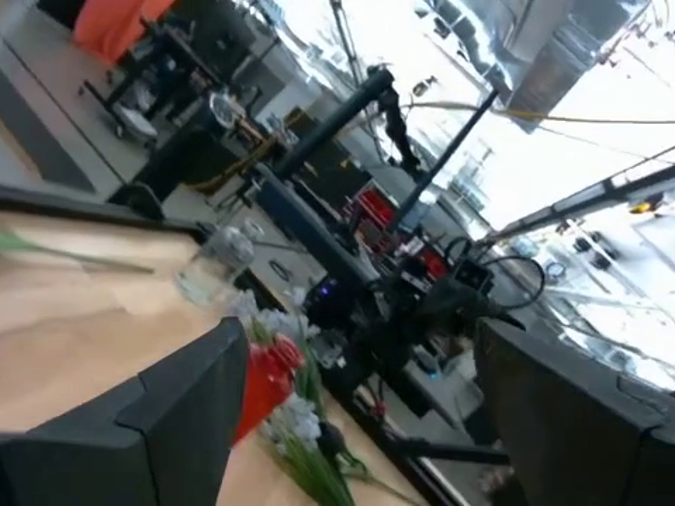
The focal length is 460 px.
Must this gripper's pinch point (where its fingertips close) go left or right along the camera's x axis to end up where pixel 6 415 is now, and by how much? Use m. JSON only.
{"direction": "left", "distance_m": 0.208}

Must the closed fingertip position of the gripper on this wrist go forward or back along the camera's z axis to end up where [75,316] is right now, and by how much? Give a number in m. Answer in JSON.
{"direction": "forward", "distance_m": 0.277}

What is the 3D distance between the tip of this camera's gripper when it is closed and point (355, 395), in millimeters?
693

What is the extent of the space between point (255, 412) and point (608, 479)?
0.961 ft

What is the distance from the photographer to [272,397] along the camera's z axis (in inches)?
12.86

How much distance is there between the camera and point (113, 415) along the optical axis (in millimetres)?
60

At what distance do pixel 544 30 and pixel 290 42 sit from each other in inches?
95.35

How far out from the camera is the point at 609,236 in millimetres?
4002

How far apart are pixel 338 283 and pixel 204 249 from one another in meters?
0.55

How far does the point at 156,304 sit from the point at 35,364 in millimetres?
201

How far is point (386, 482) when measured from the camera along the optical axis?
2.133 feet

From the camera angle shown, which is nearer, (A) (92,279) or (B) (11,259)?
(B) (11,259)

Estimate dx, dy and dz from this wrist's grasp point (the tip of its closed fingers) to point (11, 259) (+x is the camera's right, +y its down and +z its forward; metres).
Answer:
(-0.283, -0.015, 0.265)

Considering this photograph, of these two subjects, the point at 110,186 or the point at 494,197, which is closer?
the point at 110,186

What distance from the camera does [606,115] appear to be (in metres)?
3.19

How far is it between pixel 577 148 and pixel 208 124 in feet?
9.68

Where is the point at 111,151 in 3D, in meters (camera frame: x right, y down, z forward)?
(-1.736, -0.783, 3.430)

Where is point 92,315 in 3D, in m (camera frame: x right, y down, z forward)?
(-0.224, 0.057, 0.406)

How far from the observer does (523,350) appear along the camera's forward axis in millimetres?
87

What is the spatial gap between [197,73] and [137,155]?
0.96 m

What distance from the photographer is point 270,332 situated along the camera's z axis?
64.9 centimetres

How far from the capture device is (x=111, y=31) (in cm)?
481.4

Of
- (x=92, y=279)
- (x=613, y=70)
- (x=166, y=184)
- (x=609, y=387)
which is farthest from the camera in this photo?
(x=613, y=70)

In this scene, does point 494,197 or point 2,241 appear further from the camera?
point 494,197

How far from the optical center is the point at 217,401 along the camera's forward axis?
0.268ft

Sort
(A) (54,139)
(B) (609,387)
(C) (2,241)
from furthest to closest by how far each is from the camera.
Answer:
(A) (54,139), (C) (2,241), (B) (609,387)

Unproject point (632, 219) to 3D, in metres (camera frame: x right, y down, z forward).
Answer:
(2.499, -0.280, 3.933)
